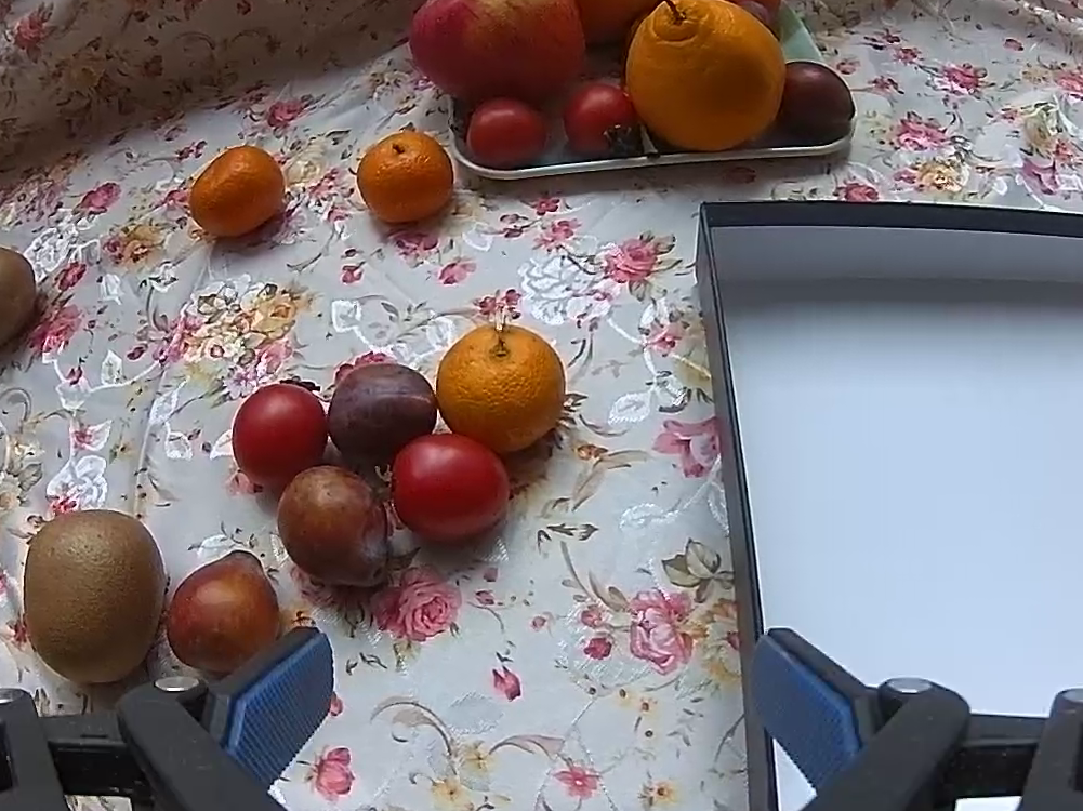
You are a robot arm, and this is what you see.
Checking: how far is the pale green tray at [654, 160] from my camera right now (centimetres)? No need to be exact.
roughly 32 centimetres
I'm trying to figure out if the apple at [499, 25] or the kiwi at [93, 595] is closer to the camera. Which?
the kiwi
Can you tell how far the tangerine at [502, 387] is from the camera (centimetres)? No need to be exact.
roughly 25 centimetres
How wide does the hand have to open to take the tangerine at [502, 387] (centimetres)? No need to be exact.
roughly 4 centimetres
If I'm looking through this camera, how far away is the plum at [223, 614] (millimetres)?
roughly 224 millimetres
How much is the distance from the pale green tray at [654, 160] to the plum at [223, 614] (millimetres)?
roughly 243 millimetres
